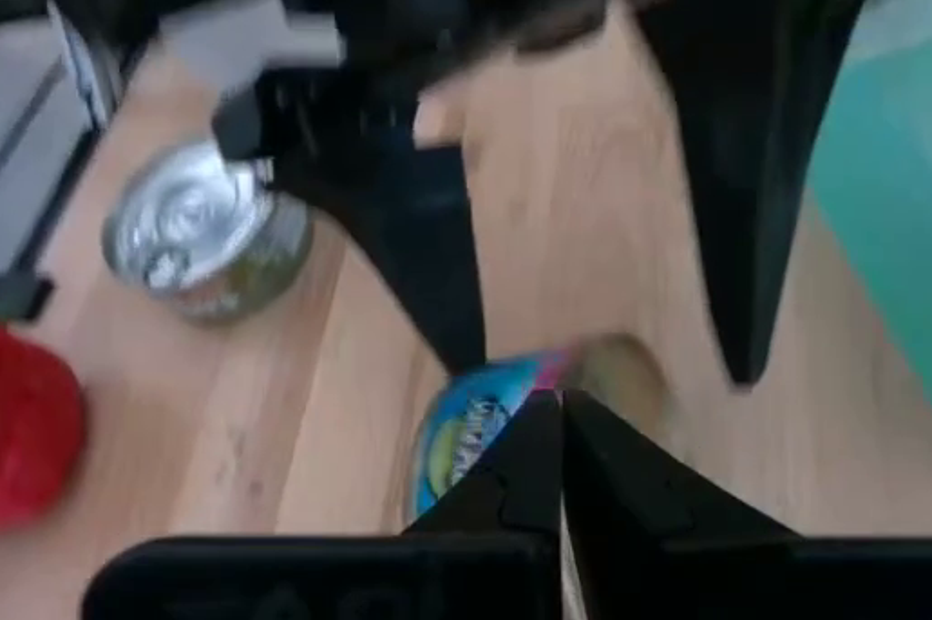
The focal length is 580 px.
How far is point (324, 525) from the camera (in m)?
0.209
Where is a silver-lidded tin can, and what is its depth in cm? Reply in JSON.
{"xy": [203, 235], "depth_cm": 23.5}
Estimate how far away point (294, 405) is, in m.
0.234
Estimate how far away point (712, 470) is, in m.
0.188
